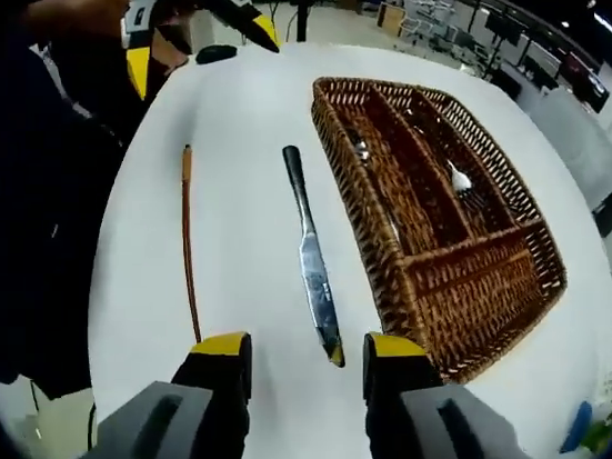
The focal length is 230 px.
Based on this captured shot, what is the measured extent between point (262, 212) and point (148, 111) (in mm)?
313

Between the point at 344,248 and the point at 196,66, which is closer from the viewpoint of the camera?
the point at 344,248

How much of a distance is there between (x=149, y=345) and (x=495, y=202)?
1.222ft

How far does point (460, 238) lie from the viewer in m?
0.177

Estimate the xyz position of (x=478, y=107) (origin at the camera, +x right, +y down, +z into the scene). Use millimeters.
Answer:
(443, -315, 420)

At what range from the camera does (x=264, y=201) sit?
0.734 ft

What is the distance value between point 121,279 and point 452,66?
4.843m

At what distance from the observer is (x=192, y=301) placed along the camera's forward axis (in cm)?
17.1

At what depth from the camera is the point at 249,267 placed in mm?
191

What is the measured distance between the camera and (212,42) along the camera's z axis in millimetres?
1626

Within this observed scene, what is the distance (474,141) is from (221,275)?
0.392m

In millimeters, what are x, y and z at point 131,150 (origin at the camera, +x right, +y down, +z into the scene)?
(-249, -113, 253)

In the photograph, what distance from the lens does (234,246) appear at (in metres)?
0.199

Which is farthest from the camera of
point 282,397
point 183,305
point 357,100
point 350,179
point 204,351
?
point 357,100

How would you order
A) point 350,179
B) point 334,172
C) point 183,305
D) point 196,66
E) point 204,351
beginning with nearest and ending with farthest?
point 204,351
point 183,305
point 350,179
point 334,172
point 196,66

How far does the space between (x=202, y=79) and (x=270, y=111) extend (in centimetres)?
20.5

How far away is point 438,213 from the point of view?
204 mm

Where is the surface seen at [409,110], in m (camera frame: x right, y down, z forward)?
(0.166, -0.191, 0.316)

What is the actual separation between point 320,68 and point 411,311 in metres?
0.463

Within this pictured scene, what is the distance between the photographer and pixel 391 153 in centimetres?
26.3

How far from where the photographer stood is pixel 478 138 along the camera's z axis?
27.2cm

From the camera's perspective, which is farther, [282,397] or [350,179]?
[350,179]

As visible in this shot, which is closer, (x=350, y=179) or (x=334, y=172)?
(x=350, y=179)
